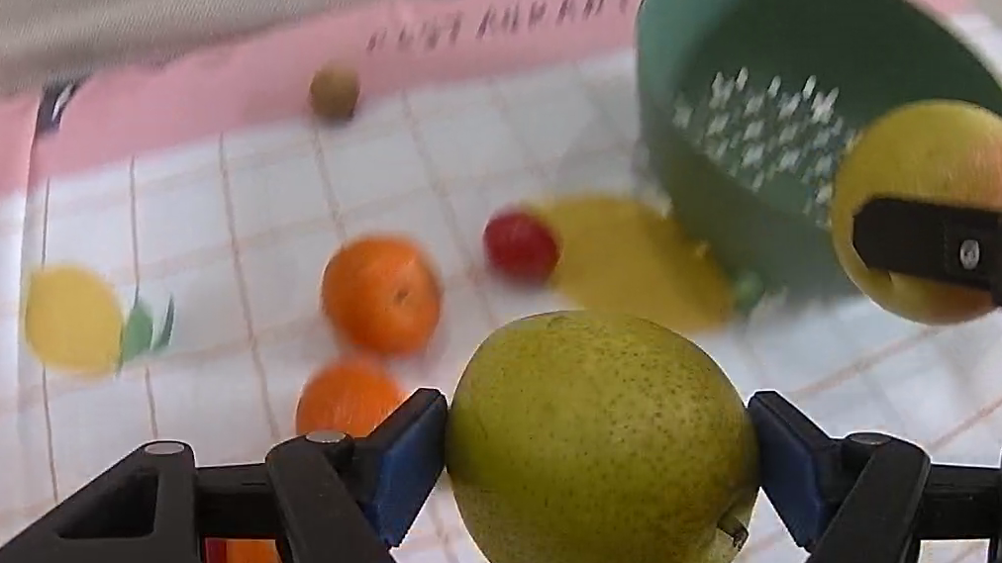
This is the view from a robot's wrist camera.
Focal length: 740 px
- If the gripper picked up the green apple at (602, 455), would it bring it closer to the camera or farther from the camera to place it at the small red fruit at (520, 244)?
- farther
- Is the small red fruit at (520, 244) less than 0.05 meters wide?
- yep
- Ignoring horizontal offset, is the small red fruit at (520, 244) down or up from the green apple in the frame?
- up
